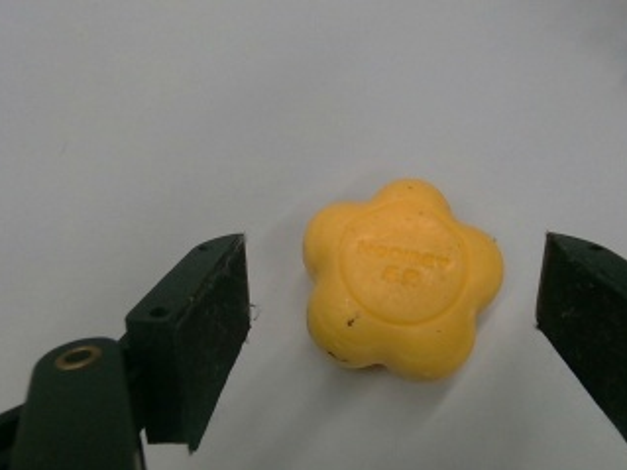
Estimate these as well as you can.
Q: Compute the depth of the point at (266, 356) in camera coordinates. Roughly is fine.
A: The camera sees the point at (266, 356) at a depth of 15 cm.
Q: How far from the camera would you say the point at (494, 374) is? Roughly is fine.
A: The z-distance from the camera to the point at (494, 374) is 14 cm.
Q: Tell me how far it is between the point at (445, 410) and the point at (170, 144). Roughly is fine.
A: The Euclidean distance from the point at (445, 410) to the point at (170, 144) measures 15 cm.
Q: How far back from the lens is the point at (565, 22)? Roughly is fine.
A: Measured from the camera, the point at (565, 22) is 21 cm away.
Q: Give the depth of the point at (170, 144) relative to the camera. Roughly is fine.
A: From the lens, the point at (170, 144) is about 19 cm away.
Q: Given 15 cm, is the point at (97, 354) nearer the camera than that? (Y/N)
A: Y.
